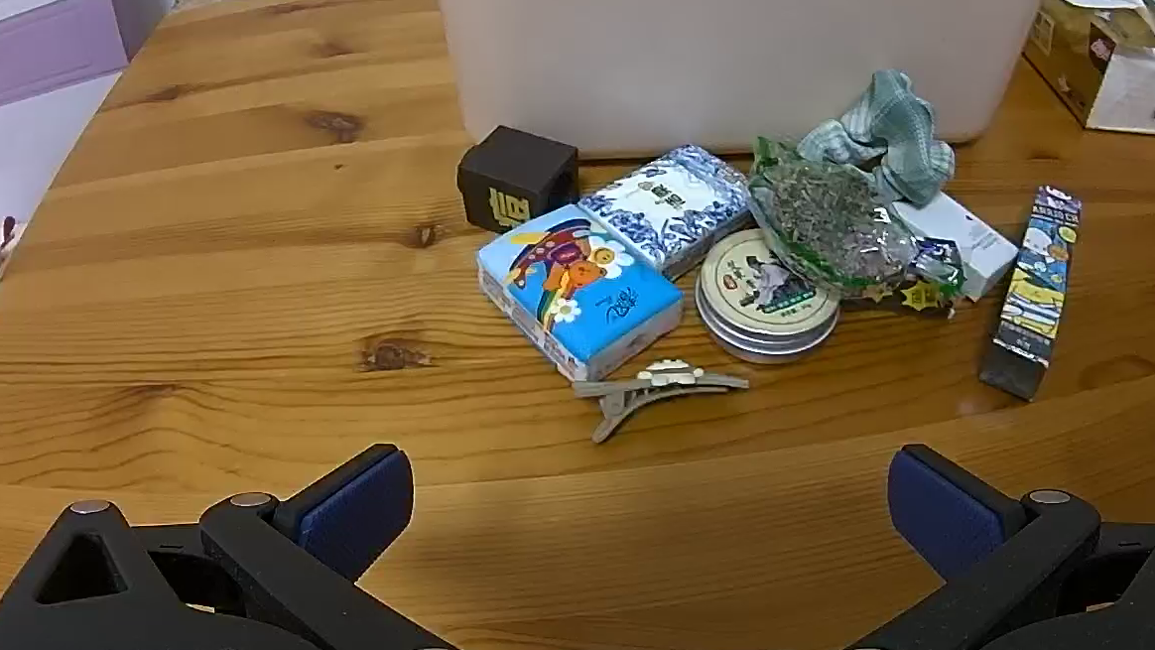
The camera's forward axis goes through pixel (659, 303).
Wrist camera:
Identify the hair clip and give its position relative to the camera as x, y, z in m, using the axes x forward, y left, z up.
(0.244, -0.001, -0.037)
